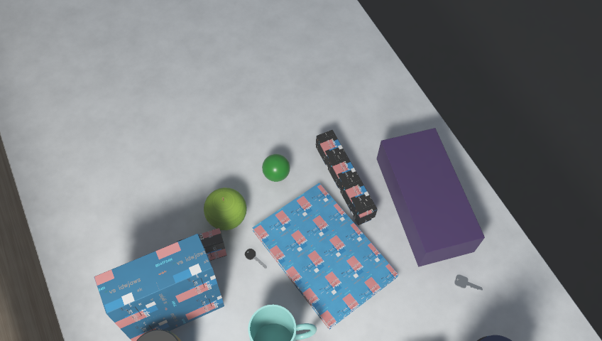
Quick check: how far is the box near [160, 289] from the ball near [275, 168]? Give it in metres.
About 0.37 meters
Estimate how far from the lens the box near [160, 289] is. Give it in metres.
About 0.93 meters
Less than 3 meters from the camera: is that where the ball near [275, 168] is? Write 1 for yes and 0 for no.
1
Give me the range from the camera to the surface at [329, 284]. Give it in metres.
About 1.13 meters
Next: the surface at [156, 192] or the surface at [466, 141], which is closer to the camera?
The surface at [156, 192]
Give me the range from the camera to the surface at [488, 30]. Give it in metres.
About 2.39 meters
